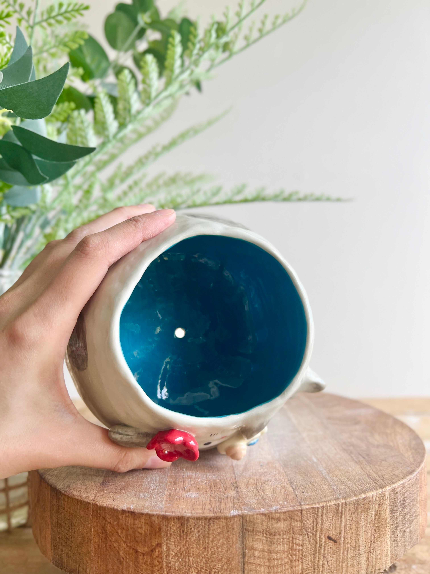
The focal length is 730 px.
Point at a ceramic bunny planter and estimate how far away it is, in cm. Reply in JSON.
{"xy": [194, 341], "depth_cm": 35.8}
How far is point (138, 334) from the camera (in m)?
0.344
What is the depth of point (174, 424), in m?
0.305
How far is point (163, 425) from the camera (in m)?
0.307
